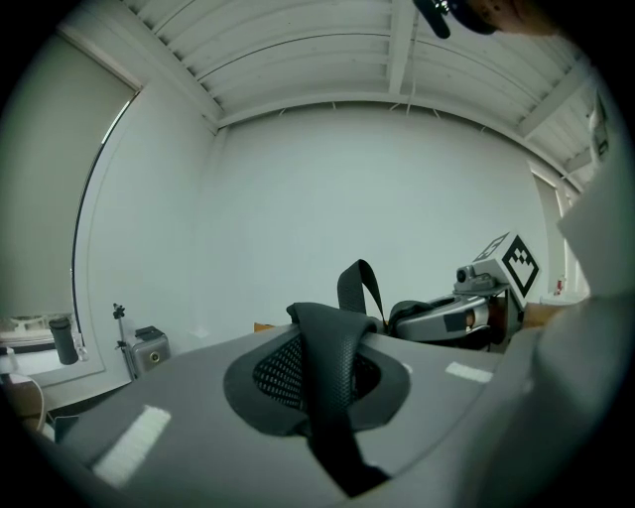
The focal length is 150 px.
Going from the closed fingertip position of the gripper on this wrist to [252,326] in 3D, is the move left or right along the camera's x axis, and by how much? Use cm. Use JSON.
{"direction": "left", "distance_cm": 55.9}

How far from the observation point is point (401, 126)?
1.086 metres

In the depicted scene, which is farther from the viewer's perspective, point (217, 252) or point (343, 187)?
point (217, 252)

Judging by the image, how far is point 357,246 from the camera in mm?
1080

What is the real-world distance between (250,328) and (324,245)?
0.964m

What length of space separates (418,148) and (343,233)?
1094mm

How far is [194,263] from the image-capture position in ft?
4.363

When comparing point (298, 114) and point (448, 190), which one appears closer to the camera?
point (448, 190)

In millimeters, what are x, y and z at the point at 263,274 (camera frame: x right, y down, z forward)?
(-433, 181, 1183)

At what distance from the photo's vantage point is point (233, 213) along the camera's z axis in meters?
1.294

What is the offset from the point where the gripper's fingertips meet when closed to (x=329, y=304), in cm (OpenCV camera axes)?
(9.3, 33.0, 95.8)

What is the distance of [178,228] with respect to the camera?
1.135m

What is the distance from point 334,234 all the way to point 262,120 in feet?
5.376

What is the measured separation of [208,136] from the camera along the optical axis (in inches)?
51.53

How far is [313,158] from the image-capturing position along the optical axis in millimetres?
1205

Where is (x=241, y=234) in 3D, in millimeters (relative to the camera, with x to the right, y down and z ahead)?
(-668, -158, 1255)

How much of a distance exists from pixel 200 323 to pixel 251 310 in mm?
714

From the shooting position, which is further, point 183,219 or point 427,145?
point 183,219

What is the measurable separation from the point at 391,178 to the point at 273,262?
1.185 meters

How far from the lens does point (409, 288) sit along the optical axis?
0.993m

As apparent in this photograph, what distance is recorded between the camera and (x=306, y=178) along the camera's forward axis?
1.197m

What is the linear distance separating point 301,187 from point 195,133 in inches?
56.70

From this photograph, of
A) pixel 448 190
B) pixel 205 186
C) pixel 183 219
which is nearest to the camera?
pixel 448 190

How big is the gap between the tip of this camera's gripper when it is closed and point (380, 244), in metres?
1.059

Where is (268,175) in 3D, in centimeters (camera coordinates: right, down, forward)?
(-44.4, -71.9, 126.7)

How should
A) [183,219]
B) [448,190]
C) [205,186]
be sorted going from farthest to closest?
[205,186] > [183,219] > [448,190]

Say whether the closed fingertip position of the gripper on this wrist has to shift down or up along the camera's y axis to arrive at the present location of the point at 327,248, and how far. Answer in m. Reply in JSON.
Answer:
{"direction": "up", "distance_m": 0.082}
